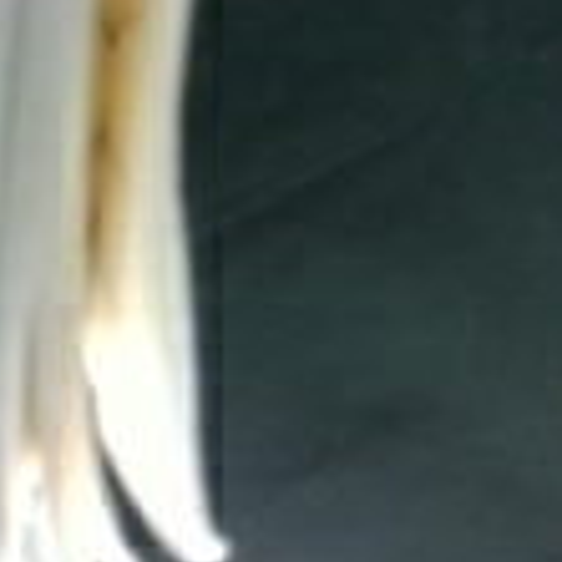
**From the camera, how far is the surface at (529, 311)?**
47.9 cm

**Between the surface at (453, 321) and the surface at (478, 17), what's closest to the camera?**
the surface at (478, 17)

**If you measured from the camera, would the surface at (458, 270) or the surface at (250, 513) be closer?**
the surface at (458, 270)

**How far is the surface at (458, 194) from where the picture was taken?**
45.4 cm

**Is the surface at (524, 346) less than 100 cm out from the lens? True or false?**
true

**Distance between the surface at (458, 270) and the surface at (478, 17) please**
14.8 cm

